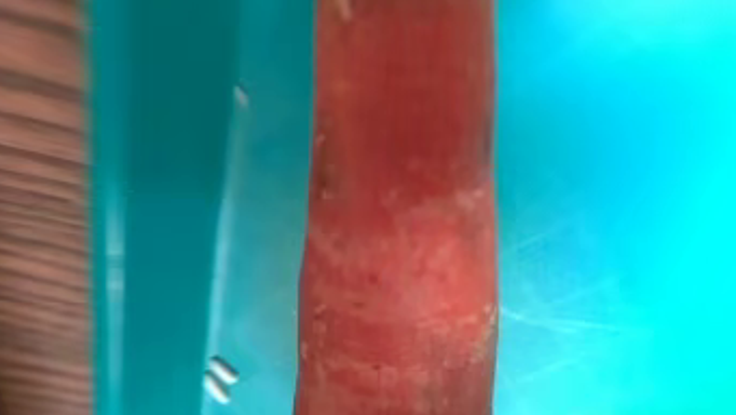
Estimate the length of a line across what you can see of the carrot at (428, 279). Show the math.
True size ≈ 2.1 cm
Opposite edges: (304, 272), (496, 283)
Apparent size = √((496 - 304)² + (283 - 272)²) = 192 px
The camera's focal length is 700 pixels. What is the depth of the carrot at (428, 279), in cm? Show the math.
Distance from the camera = focal length × true size / apparent size = 700 × 2.1 / 192 = 7.7 cm
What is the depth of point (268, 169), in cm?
11.6
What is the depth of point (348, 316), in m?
0.07
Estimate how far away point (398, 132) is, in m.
0.07
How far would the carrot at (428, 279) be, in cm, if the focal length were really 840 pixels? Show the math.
Distance from the camera = focal length × true size / apparent size = 840 × 2.1 / 192 = 9.2 cm
